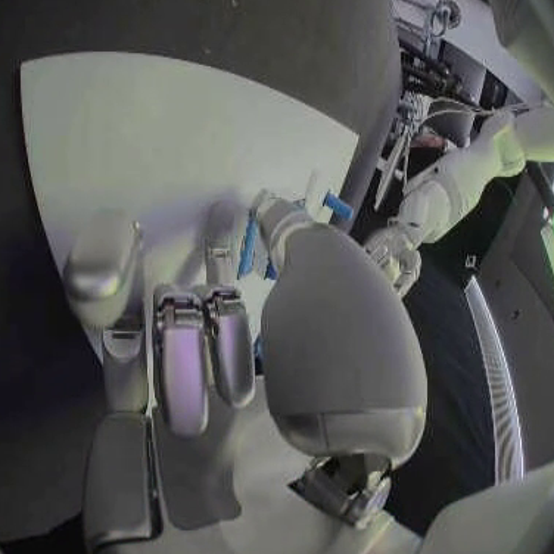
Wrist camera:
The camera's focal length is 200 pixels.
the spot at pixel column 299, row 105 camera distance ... 14.0 centimetres.
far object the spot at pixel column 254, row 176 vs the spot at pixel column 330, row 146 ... The spot at pixel column 330, row 146.
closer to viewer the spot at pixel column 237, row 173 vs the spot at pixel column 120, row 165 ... The spot at pixel column 120, row 165.
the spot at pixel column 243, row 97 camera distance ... 9.6 centimetres.
